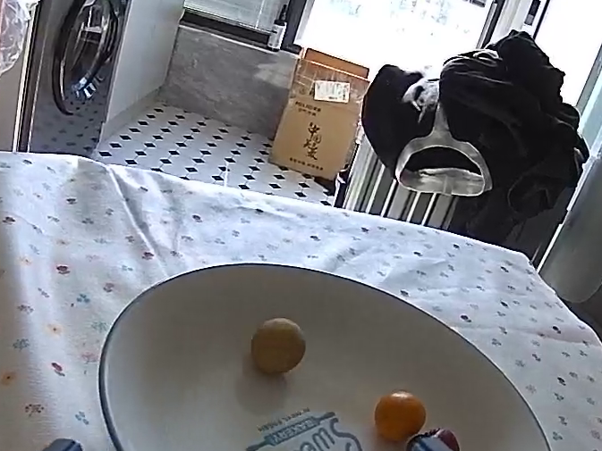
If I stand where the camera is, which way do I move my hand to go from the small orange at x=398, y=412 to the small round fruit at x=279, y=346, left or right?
Left
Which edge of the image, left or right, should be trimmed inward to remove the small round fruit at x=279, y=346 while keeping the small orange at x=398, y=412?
Left
